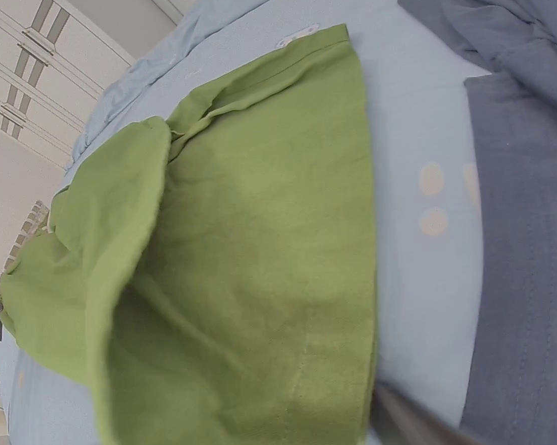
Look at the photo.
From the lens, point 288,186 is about 13.5 centimetres away.
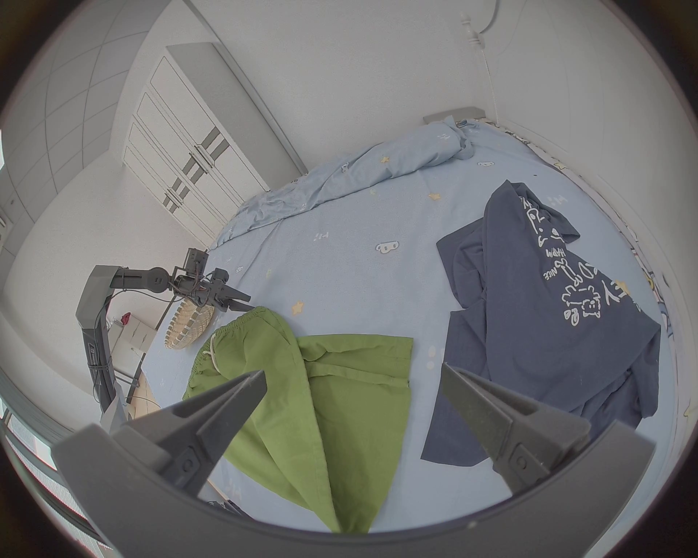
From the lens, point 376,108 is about 110.9 centimetres away.
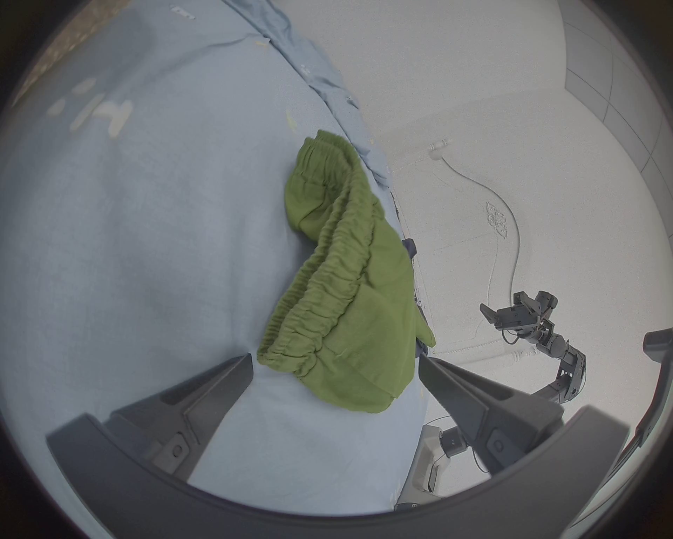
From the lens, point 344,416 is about 12.7 centimetres away.
